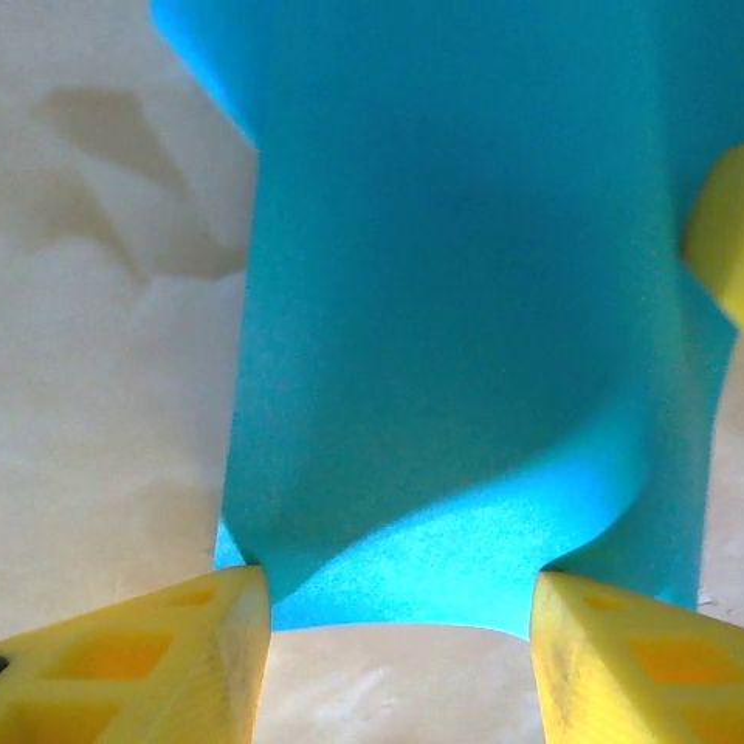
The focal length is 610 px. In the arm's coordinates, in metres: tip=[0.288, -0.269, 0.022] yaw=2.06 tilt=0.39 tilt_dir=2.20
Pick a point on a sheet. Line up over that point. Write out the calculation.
Sheet: pixel (468, 310)
Spot straight below the gripper: (392, 583)
Error right in the picture ≈ 0.009 m
Error up in the picture ≈ 0.045 m
Picture right, in the arm's axes = (cos(yaw), sin(yaw)) = (cos(2.06), sin(2.06)) = (-0.470, 0.883)
Picture up, in the arm's axes = (-sin(yaw), cos(yaw)) = (-0.883, -0.470)
Move = error right * picture right + error up * picture up = 0.009 * (-0.470, 0.883) + 0.045 * (-0.883, -0.470) = (-0.044, -0.013) m
Target = tip + move = (0.288, -0.269) + (-0.044, -0.013) = (0.244, -0.282) m
Length of the move = sqrt((-0.044)^2 + (-0.013)^2) = 0.046 m
Lined up already (within 0.02 m)? 0.046 >= 0.02, so no
